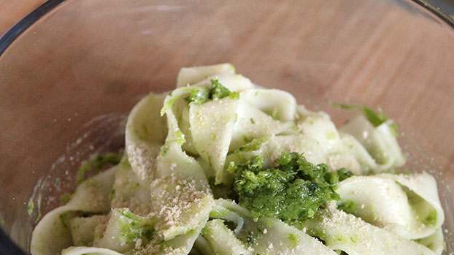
[INFO] length (the dollop of pesto seen at (x=285, y=187)): 4.0cm
